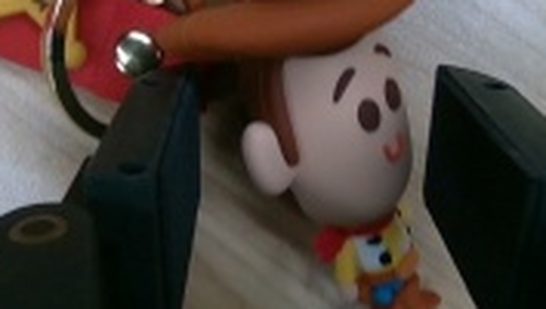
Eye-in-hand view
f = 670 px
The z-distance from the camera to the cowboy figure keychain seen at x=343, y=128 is 9 centimeters.
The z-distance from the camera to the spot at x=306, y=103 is 9 centimeters.
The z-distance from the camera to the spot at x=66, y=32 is 10 centimeters.
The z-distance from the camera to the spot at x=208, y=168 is 12 centimeters.
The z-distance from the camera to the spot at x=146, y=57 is 10 centimeters.
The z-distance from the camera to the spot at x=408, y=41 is 12 centimeters.
